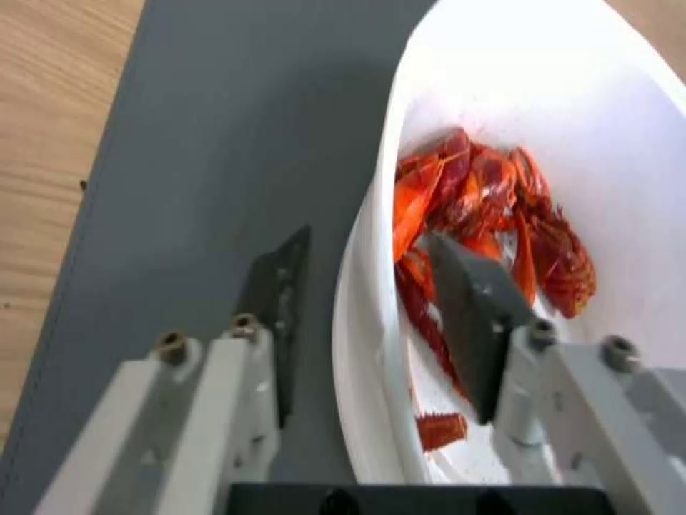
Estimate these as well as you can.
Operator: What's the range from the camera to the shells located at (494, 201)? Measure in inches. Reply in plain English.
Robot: Close to 7.1 inches.
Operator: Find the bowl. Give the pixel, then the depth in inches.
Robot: (544, 93), 7.3 inches
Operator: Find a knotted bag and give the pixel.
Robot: I don't see any knotted bag in this image.
